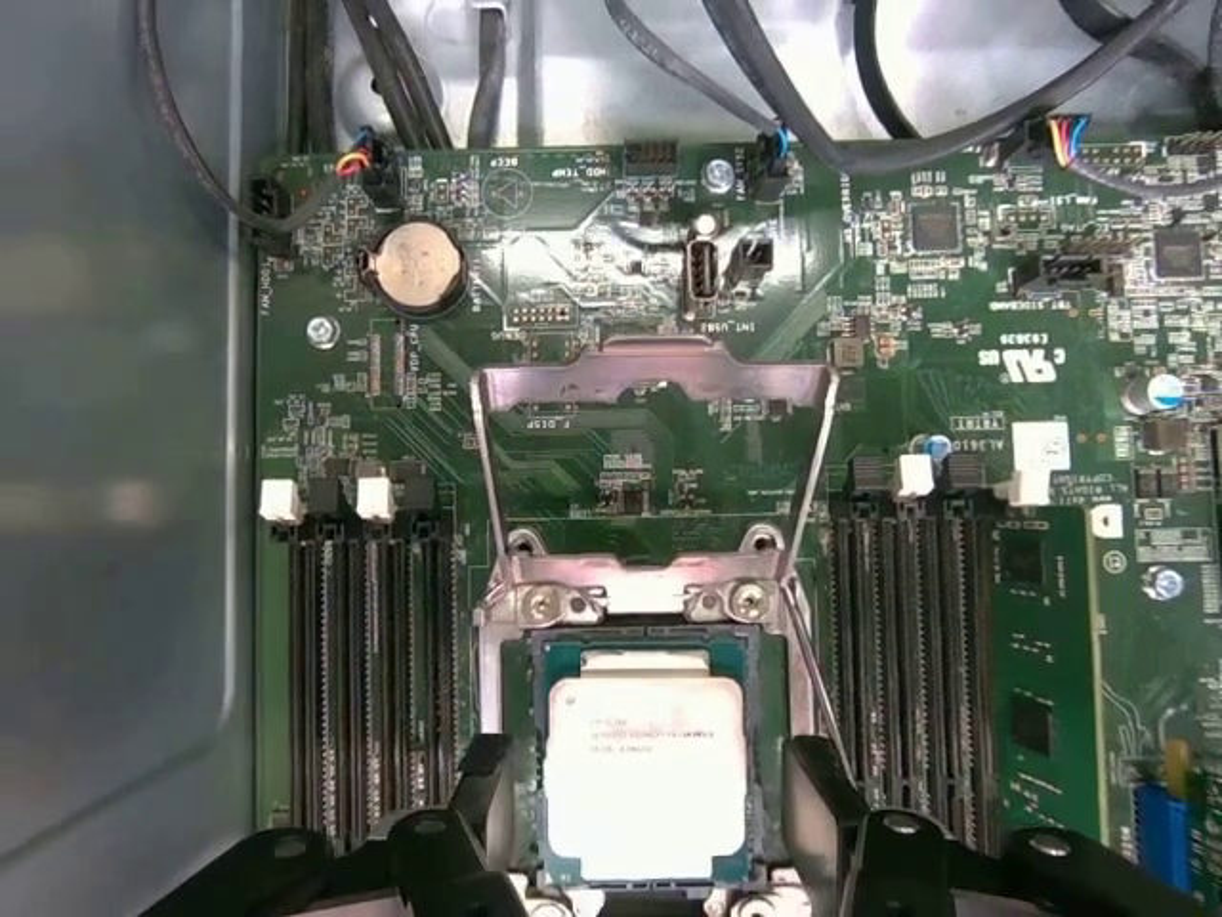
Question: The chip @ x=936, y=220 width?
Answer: Around 0.01 metres

